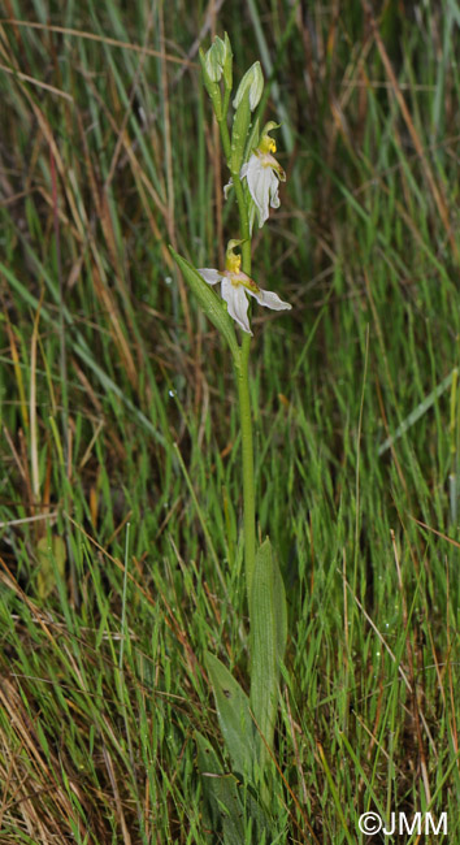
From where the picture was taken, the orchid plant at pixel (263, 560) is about 0.43 meters away.
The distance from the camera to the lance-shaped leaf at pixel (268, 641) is 0.44 meters.
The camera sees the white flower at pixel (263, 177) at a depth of 0.43 meters.
